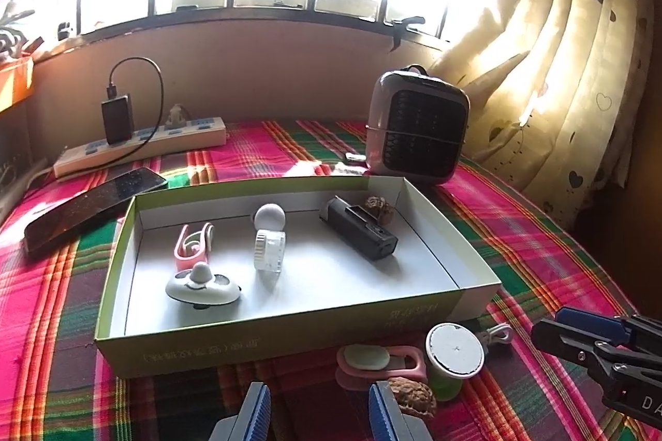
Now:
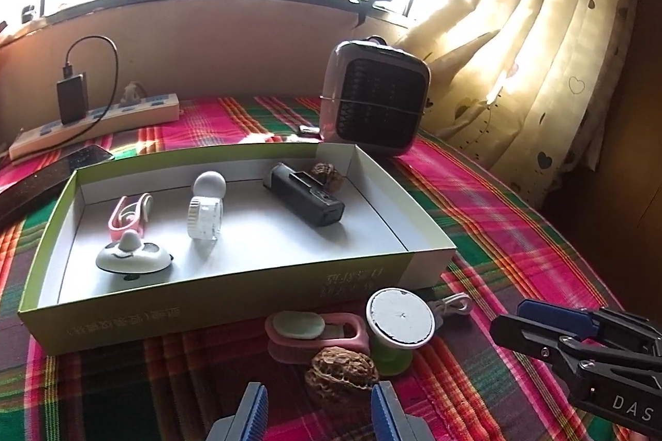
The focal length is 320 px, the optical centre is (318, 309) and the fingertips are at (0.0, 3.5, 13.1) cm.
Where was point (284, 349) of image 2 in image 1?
[354, 379]
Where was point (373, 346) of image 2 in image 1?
[431, 376]
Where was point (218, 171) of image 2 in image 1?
[277, 203]
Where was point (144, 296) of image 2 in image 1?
[224, 329]
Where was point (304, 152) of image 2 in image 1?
[356, 185]
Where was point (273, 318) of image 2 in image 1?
[344, 351]
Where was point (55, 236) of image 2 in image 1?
[121, 262]
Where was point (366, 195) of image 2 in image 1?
[415, 228]
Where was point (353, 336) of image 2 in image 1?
[414, 367]
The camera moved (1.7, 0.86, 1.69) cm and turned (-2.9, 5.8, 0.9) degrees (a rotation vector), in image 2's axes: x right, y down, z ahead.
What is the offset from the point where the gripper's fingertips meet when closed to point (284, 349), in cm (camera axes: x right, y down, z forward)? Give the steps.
Same point in image 1: (354, 379)
Lens distortion: small
Without the rotation = (354, 379) rotated by (2.9, -5.8, -0.9) degrees = (322, 361)
Parallax in x = 322 - 284 = 38 px
Pixels from centre = 322 - 318 = 4 px
Depth = (focal length * move right - pixels from centre * move ahead) / parallax = (320 * 1.7 - 4 * 1.69) / 38 = (544 - 6.76) / 38 = 537.24 / 38 = 14.1 cm
Right of the camera = (x - centre x) * depth / focal length = (284 - 318) * 14.1 / 320 = -1.5 cm
Down from the camera = (y - centre y) * depth / focal length = (349 - 309) * 14.1 / 320 = 1.8 cm
From the fingertips = (right, down, depth) - fingertips = (-1.5, 1.8, 14.1) - (0.0, 3.5, 13.1) = (-1.5, -1.7, 1.0) cm
Between the fingers? maybe
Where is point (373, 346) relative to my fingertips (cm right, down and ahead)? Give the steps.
Same point in image 1: (431, 376)
Lens distortion: too large to triangulate
Depth: about 15.0 cm
Right of the camera = (x - centre x) * depth / focal length = (373 - 318) * 15.0 / 320 = 2.6 cm
Down from the camera = (y - centre y) * depth / focal length = (346 - 309) * 15.0 / 320 = 1.7 cm
From the fingertips = (right, down, depth) - fingertips = (2.6, 1.7, 15.0) - (0.0, 3.5, 13.1) = (2.6, -1.8, 1.9) cm
Between the fingers? no
